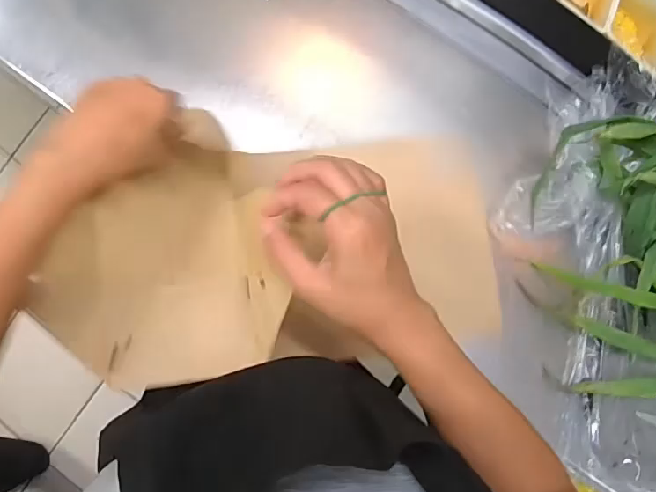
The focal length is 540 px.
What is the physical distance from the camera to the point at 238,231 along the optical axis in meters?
0.42

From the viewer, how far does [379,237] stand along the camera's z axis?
1.110ft

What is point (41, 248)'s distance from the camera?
31.5cm

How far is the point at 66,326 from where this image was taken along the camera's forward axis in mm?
410

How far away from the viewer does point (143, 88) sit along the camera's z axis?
35.7 cm

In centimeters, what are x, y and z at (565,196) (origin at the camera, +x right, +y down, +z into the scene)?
(24.0, -4.5, 50.5)

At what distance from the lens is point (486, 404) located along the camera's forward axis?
349mm

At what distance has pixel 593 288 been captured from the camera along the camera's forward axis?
21.00 inches

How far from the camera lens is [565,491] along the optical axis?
34.9 cm

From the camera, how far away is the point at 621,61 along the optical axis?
49.5 centimetres
